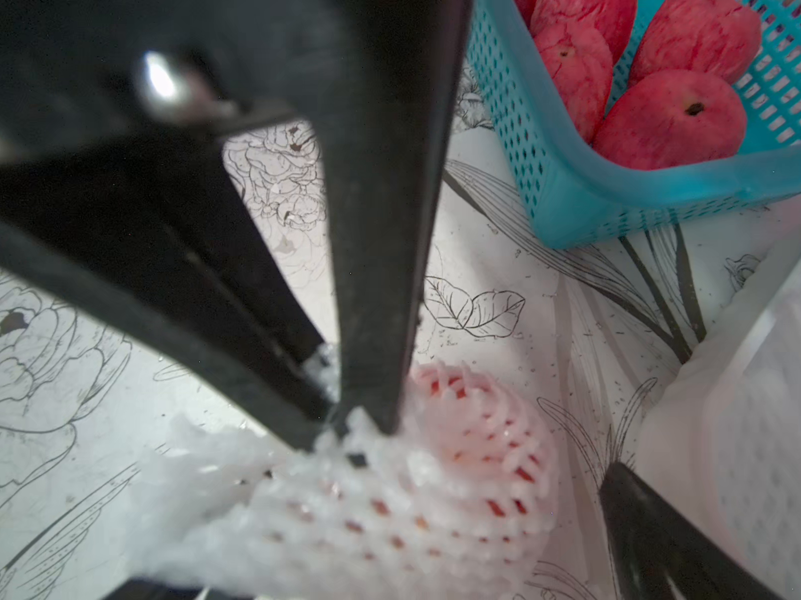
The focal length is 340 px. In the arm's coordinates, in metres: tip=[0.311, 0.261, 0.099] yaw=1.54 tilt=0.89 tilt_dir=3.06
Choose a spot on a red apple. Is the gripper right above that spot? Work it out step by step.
Red apple: pixel (674, 121)
Going straight down, the gripper lands at: (428, 474)
Gap right in the image ≈ 0.120 m
Gap up in the image ≈ 0.157 m
Image right, in the arm's axes = (cos(yaw), sin(yaw)) = (cos(1.54), sin(1.54)) = (0.031, 1.000)
Image up, in the arm's axes = (-sin(yaw), cos(yaw)) = (-1.000, 0.031)
Move = gap right × image right + gap up × image up = 0.120 × (0.031, 1.000) + 0.157 × (-1.000, 0.031) = (-0.153, 0.125) m
Goal = tip + move = (0.311, 0.261) + (-0.153, 0.125) = (0.158, 0.386) m
Distance to move = √((-0.153)² + 0.125²) = 0.198 m
Lined up (within 0.02 m)? 0.198 ≥ 0.02, so no
